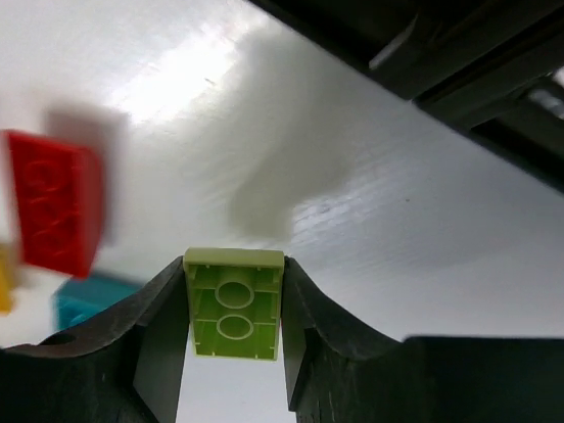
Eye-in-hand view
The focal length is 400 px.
<question>To find the red lego at pixel 56,176 in a copy of this photo rotated 180 degrees, should you look on the left or right?</question>
<answer>Right</answer>
<question>Suppose the image is mirrored top-to-bottom; is the red lego at pixel 56,176 then positioned higher in it than the green brick at pixel 234,283?</question>
<answer>No</answer>
<question>A guess about which side of the green brick at pixel 234,283 the red lego at pixel 56,176 is on turned out incorrect. Which side was guessed, left or right?</question>
<answer>Right</answer>
